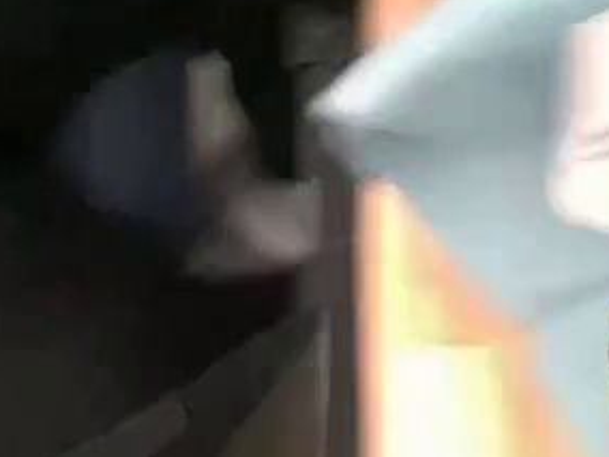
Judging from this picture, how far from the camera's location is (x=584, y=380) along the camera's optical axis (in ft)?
0.553

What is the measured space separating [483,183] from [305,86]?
0.217 ft

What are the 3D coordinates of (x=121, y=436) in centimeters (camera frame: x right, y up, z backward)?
(-1.7, -1.9, -6.8)

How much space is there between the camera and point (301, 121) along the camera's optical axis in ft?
0.701

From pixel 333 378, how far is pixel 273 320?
0.085 ft

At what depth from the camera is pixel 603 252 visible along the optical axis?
0.168 m

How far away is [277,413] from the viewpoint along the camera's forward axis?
77mm

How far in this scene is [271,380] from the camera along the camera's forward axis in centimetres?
7.7

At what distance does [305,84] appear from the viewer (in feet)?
0.702

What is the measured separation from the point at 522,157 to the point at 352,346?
7.2cm

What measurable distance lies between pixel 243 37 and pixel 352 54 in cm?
4.1

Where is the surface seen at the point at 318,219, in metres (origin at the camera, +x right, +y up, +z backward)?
(0.005, 0.003, -0.208)

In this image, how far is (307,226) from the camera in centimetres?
20.9

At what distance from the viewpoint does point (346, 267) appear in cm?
20.2

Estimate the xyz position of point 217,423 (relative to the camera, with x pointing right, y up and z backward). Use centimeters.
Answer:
(-0.8, -1.9, -6.8)

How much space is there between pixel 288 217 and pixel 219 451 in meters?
0.151

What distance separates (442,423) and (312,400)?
0.103 metres

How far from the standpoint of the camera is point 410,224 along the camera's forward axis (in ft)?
0.637
